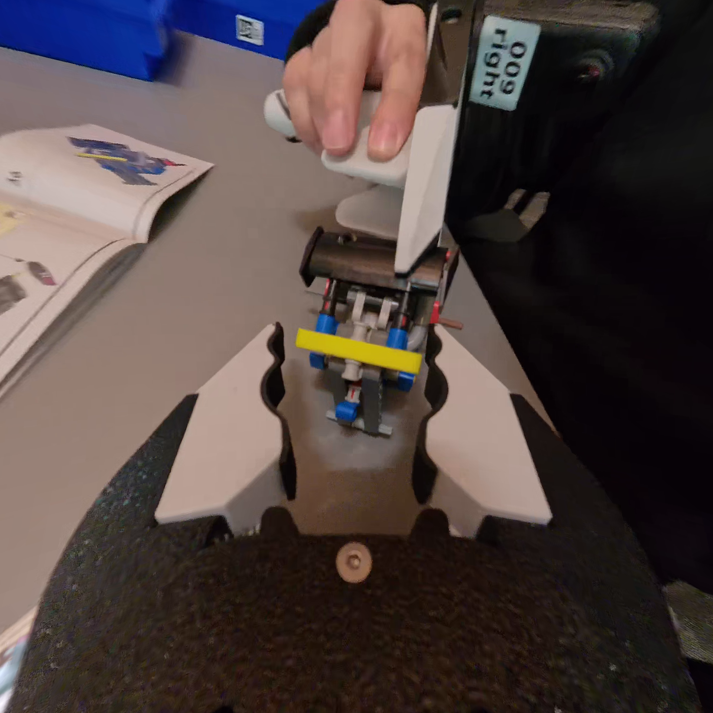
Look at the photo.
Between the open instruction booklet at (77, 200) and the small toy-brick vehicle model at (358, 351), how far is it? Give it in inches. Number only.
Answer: 9.0
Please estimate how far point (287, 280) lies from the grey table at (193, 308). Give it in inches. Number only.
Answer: 2.7
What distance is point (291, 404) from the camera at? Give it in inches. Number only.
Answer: 6.9
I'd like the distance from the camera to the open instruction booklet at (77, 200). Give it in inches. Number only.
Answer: 7.9
